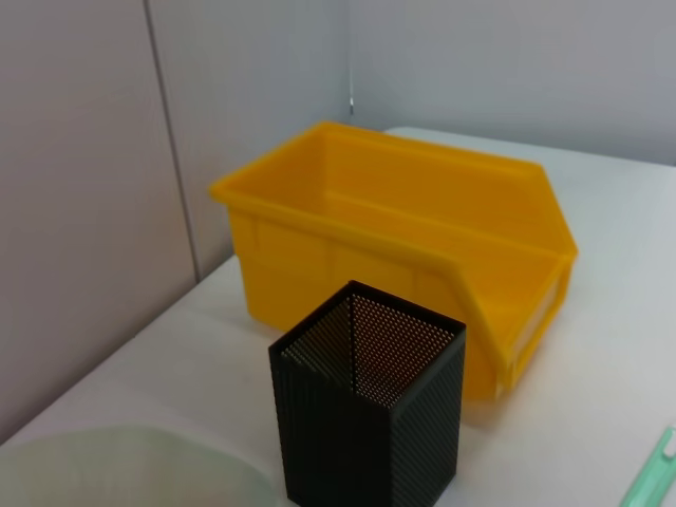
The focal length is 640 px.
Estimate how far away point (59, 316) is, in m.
0.432
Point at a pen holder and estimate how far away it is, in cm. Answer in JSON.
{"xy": [370, 423], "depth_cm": 28.4}
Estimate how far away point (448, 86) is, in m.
0.796
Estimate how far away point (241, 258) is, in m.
0.463
